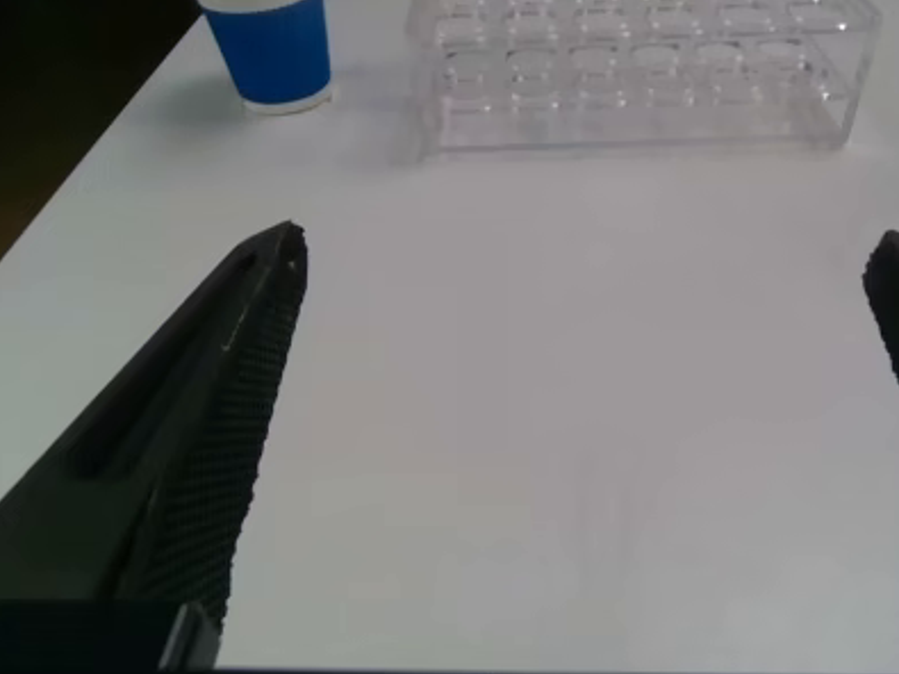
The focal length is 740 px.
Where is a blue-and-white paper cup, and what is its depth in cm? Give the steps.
Position in the image: (260, 3)
Opposite edges: (213, 28), (325, 19)
Size in pixels = √((325 − 213)² + (28 − 19)²) = 112 px
Actual size ≈ 6.2 cm
Depth = focal length × actual size / size in pixels = 740 × 6.2 / 112 = 41.0 cm
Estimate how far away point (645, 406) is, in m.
0.279
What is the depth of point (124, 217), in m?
0.382
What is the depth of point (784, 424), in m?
0.270
